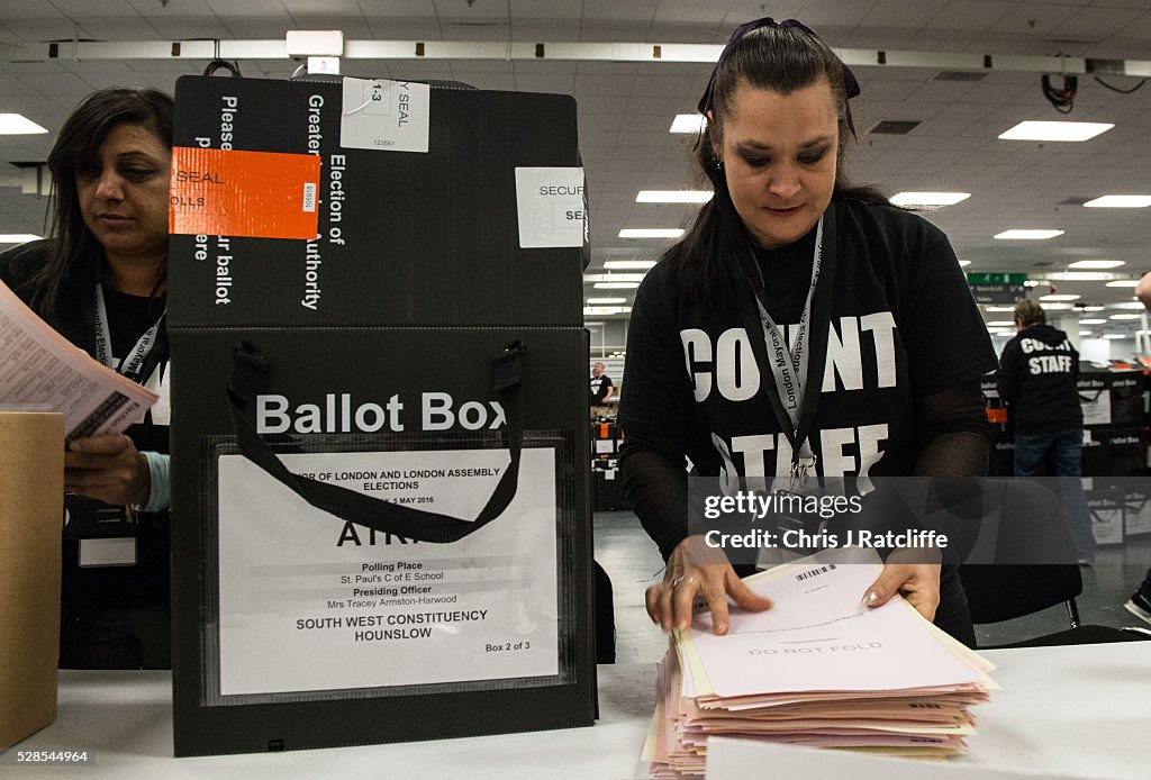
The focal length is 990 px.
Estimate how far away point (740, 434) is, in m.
1.17
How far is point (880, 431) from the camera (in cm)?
114.0
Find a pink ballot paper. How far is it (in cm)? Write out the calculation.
Location: (824, 636)
Edge pixels: (683, 638), (986, 676)
Size in pixels = √((986 − 683)² + (676 − 638)²) = 305 px
Actual size ≈ 24.2 cm
Depth = focal length × actual size ÷ size in pixels = 990 × 24.2 ÷ 305 = 78.6 cm
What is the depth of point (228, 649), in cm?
76.8
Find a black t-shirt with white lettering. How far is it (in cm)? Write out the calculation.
Location: (855, 379)
Edge pixels: (621, 413), (972, 302)
Size in pixels = √((972 − 621)² + (413 − 302)²) = 368 px
Actual size ≈ 43.2 cm
Depth = focal length × actual size ÷ size in pixels = 990 × 43.2 ÷ 368 = 116.2 cm
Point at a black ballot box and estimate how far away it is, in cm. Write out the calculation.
Location: (375, 413)
Edge pixels: (371, 82), (380, 740)
Size in pixels = √((380 − 371)² + (740 − 82)²) = 658 px
Actual size ≈ 52.3 cm
Depth = focal length × actual size ÷ size in pixels = 990 × 52.3 ÷ 658 = 78.7 cm
